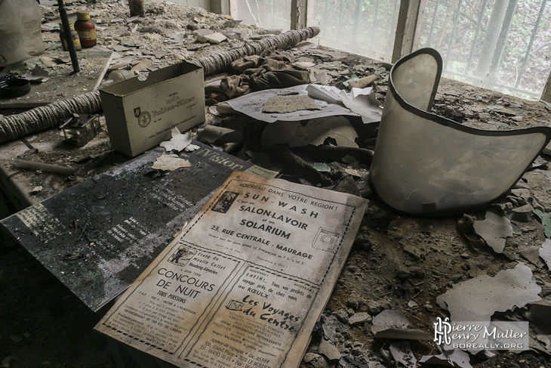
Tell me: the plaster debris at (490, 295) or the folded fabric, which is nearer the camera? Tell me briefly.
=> The plaster debris is nearer.
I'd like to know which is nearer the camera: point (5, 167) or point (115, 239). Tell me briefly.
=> Looks like point (115, 239).
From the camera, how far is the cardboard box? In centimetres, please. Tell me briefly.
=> It's roughly 69.8 centimeters from the lens.
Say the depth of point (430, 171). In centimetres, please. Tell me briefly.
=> About 55.9 centimeters.
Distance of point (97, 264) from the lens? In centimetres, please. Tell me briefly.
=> Looks like 51.5 centimeters.
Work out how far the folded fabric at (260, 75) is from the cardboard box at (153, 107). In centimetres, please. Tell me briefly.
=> Best guess: 33.3 centimeters.
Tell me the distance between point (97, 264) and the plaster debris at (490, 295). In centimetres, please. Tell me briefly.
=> About 45.2 centimeters, straight-line.
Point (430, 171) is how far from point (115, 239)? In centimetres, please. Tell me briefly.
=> Looks like 41.1 centimeters.
